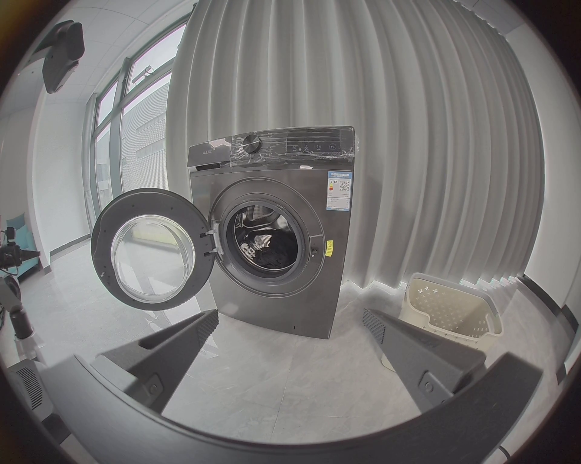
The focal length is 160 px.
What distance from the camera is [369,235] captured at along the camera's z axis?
0.876 m

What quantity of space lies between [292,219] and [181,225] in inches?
14.81

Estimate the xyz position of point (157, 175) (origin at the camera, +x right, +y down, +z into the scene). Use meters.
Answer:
(-1.416, -0.596, 1.313)

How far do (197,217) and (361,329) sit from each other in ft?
2.915

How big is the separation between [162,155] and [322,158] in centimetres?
170.9

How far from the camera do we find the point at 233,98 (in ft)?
2.419

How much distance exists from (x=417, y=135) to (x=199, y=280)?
1258 mm

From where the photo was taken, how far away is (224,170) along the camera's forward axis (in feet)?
1.579

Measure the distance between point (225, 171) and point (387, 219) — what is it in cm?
86.8

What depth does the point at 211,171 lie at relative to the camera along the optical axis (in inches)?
19.49

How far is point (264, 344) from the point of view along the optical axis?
2.014ft

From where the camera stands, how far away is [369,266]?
3.000 ft

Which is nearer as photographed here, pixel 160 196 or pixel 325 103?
pixel 160 196

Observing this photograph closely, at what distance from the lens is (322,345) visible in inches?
23.86

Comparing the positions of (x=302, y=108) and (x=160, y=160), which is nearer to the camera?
(x=302, y=108)

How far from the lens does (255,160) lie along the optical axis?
44.0cm

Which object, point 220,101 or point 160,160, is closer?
point 220,101

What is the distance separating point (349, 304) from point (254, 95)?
137.4 cm

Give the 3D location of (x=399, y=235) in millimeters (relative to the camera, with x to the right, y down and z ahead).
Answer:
(657, 21, 833)

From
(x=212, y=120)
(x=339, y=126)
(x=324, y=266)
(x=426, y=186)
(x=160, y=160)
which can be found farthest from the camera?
(x=160, y=160)

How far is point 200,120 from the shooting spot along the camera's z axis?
822 millimetres

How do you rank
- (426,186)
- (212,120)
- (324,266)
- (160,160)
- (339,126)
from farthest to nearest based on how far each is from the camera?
(160,160) > (212,120) > (426,186) > (324,266) > (339,126)

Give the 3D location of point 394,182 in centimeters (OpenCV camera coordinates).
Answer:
(58.9, -27.8, 76.8)
